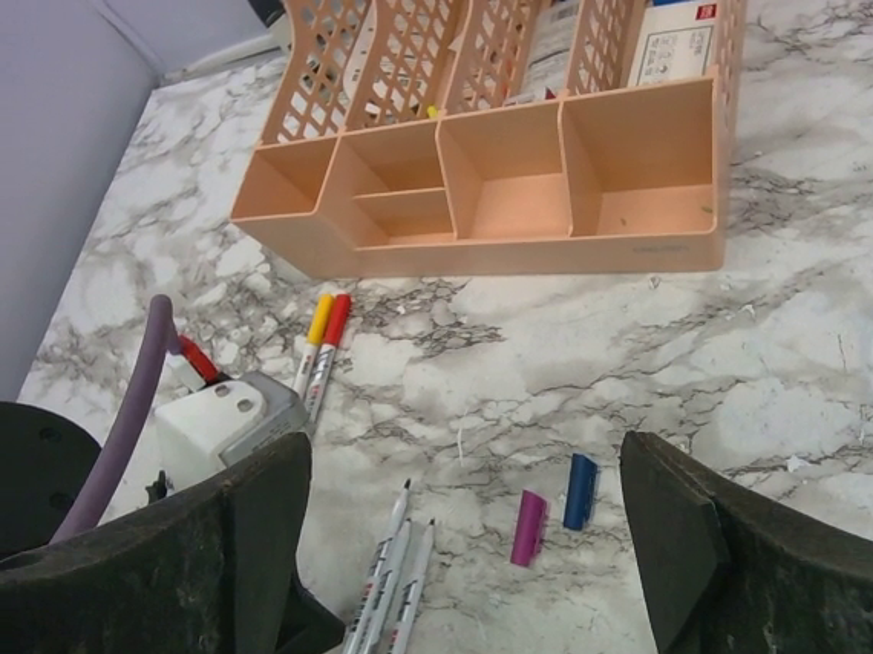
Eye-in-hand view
Measuring x from the photo's centre, increasing to the right, is the blue cap at (579, 498)'s horizontal error negative or positive?
A. positive
B. negative
A
In which direction, rightward or leftward from the camera, would a sideways sweep of the purple cap at (532, 513) bring it into contact with the yellow cap at (322, 314)?
A. rightward
B. leftward
B
Which way does the blue cap at (579, 498) slide in the picture if it's pulled toward the yellow cap at (322, 314), left or right?
A. left
B. right
A
If the picture were mirrored top-to-bottom, would the blue cap at (579, 498) then sit nearer the top edge than the yellow cap at (322, 314)?
A. no
B. yes
B
A horizontal line sweeps down the photo from the top edge. Which of the yellow cap at (322, 314) or the blue cap at (579, 498) does it touch first?
A. the blue cap
B. the yellow cap
B
